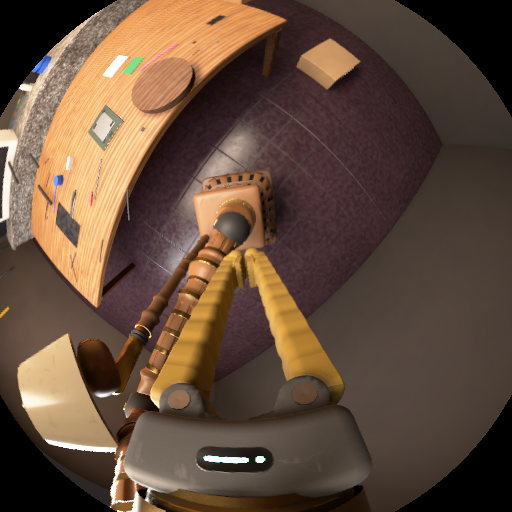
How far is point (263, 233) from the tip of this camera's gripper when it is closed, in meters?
0.73

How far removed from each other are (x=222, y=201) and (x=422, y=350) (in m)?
1.73

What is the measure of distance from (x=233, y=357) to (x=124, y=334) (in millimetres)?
2002

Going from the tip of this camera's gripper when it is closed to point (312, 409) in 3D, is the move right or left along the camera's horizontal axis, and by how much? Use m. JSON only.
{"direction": "right", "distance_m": 0.032}

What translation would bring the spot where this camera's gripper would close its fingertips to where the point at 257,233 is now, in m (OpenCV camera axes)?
(0.022, -0.133, 0.707)

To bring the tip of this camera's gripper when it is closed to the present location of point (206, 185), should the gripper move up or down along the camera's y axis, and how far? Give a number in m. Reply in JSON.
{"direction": "up", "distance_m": 0.507}

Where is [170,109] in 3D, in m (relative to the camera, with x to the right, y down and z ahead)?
(-0.438, -0.750, 0.599)

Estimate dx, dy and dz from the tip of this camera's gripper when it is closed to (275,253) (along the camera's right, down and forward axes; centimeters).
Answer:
(21.1, -3.7, 152.8)

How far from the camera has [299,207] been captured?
1.58 metres

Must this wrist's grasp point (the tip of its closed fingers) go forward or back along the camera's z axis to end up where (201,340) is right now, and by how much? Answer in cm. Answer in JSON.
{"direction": "back", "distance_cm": 14.8}

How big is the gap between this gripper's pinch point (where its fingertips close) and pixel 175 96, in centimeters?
91.0

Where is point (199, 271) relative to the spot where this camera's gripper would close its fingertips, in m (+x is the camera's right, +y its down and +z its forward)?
(-0.158, 0.035, 0.280)

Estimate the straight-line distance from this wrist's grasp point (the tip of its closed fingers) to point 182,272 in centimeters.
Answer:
39.2

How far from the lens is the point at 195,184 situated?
1.46 m

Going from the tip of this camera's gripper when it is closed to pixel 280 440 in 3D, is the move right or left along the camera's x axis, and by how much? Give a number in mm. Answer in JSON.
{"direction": "right", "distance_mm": 20}

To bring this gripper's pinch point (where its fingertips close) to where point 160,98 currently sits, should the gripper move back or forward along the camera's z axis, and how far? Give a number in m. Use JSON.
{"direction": "forward", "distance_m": 0.287}

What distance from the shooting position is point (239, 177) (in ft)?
3.61

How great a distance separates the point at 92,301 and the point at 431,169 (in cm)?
421.8

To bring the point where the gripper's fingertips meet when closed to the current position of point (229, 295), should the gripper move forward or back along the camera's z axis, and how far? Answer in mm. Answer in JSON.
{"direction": "back", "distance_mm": 77}

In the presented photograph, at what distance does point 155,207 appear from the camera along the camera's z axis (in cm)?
152.0
